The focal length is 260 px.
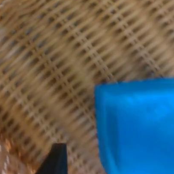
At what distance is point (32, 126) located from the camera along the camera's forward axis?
0.168 meters

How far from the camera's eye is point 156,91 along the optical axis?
0.117m

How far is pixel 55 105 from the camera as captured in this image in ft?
0.548

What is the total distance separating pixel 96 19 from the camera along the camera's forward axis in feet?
0.536

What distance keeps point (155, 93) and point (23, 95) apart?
0.085 m

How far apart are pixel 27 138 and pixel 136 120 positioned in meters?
0.082

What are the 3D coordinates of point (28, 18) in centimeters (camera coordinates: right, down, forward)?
(-3.6, -4.2, 16.1)

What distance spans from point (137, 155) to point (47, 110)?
70 mm

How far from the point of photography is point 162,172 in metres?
0.119

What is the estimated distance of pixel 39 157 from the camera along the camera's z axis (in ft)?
0.560

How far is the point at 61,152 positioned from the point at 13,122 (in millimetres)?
74

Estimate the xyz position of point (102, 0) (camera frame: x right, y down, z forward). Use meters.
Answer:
(0.009, -0.053, 0.163)

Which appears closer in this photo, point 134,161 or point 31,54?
point 134,161

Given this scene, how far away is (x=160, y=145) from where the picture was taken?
0.118m

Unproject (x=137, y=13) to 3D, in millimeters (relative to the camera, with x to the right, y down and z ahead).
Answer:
(31, -45, 165)

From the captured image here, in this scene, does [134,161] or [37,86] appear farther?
[37,86]

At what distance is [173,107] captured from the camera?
0.382 feet

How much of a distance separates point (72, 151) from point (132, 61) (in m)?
0.070

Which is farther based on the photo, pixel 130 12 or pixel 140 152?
pixel 130 12

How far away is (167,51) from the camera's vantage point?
0.552 ft

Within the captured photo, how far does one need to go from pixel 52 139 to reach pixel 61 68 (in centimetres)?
4.7
